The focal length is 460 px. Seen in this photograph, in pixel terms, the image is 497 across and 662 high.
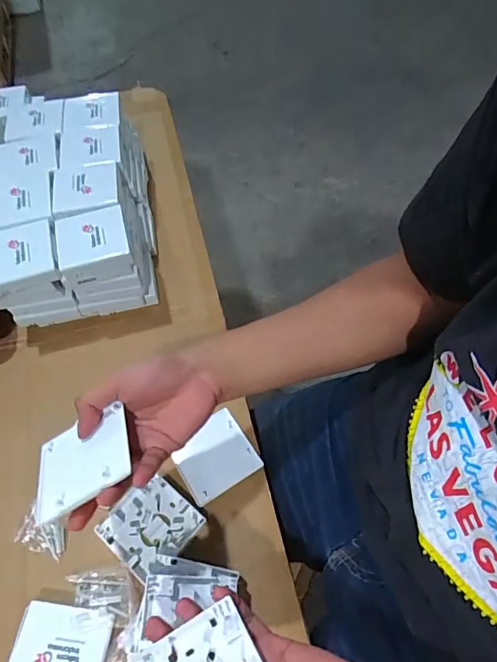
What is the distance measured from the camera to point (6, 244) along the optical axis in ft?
1.841

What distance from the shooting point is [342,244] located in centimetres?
159.3

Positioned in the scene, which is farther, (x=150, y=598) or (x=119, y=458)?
(x=150, y=598)

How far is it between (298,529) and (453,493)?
8.58 inches

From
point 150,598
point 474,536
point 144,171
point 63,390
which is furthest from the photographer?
point 144,171

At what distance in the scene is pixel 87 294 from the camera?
59.5 cm

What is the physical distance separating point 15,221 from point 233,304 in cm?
96.2

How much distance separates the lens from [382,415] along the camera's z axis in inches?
17.56

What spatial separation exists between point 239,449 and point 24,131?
56.1cm

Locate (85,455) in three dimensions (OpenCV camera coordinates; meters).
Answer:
(-0.137, 0.105, 0.381)

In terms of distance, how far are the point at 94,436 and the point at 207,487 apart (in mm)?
168

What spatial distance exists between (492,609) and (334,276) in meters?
1.356

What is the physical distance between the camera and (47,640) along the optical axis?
421mm

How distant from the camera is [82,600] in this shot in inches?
17.57

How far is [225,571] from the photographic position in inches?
17.42

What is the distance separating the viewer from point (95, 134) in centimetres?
66.6

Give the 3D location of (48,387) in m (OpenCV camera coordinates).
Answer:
(-0.260, 0.074, 0.591)

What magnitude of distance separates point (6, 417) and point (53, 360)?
0.092m

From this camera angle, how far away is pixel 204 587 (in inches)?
16.81

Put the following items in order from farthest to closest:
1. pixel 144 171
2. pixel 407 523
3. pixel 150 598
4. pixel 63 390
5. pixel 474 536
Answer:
1. pixel 144 171
2. pixel 63 390
3. pixel 150 598
4. pixel 407 523
5. pixel 474 536

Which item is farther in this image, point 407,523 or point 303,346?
point 303,346

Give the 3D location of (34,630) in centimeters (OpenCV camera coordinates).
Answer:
(-20.2, 28.4, 42.7)

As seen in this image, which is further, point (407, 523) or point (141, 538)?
point (141, 538)
